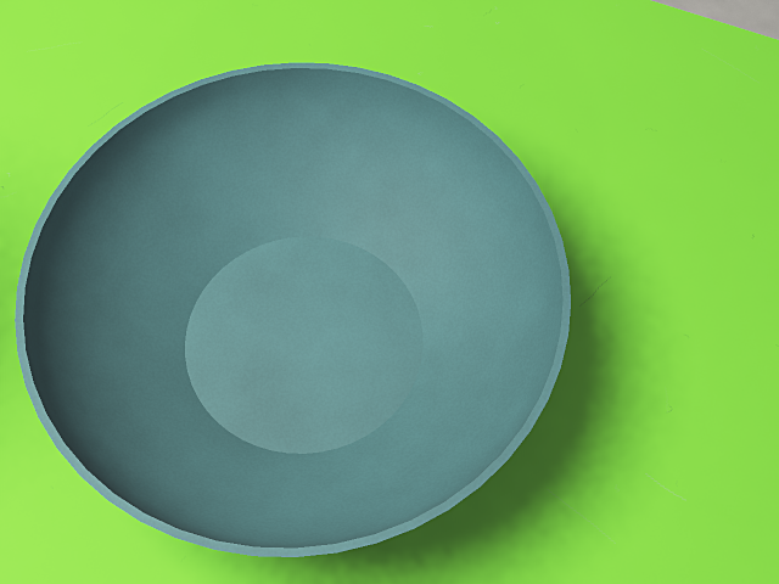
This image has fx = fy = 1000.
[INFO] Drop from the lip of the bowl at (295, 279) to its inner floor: 42 millimeters
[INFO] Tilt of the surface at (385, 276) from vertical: 90°
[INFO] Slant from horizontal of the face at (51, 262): 63°
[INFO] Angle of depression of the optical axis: 63°
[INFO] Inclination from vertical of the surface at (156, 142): 29°
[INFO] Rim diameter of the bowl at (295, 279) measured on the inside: 154 millimeters
